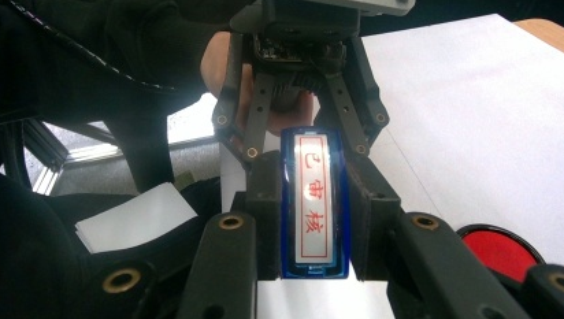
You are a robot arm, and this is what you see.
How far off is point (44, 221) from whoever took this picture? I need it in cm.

about 26.4 cm

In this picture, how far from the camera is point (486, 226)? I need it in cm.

about 24.5 cm

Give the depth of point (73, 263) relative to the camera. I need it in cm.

about 26.2 cm

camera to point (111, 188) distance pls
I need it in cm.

about 122.0 cm

